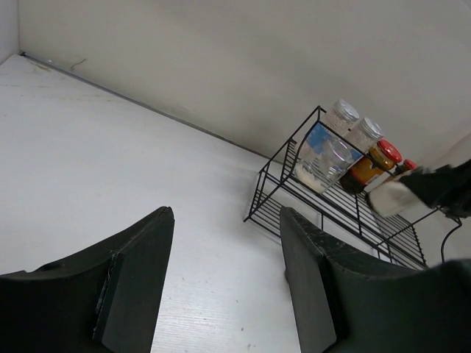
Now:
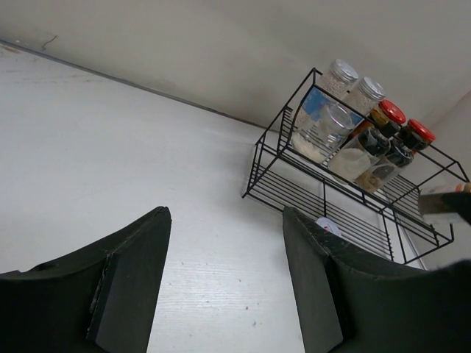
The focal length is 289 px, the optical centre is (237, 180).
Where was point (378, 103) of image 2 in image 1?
[377, 142]
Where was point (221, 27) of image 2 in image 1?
[236, 63]
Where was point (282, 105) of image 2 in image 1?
[287, 137]
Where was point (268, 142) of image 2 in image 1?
[272, 171]
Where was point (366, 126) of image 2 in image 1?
[365, 162]
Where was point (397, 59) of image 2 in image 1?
[395, 104]
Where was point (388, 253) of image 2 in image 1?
hidden
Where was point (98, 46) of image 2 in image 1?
[122, 71]
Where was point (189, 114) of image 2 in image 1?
[199, 139]
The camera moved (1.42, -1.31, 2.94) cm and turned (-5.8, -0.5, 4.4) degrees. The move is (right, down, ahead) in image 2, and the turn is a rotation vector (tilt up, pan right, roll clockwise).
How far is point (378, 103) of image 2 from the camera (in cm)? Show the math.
In image 1: (377, 142)
Lens distortion: small
Corrected for the turn = (377, 142) rotated by (5.8, 0.5, -4.4) degrees = (379, 100)
Disparity in y = 100 - 103 = -3 px, too small to triangulate
Depth ≈ 58.1 cm
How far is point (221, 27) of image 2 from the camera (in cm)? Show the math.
In image 1: (236, 63)
Lens distortion: small
Corrected for the turn = (236, 63) rotated by (5.8, 0.5, -4.4) degrees = (228, 28)
Disparity in x = 228 - 221 = 7 px, too small to triangulate
Depth ≈ 62.3 cm
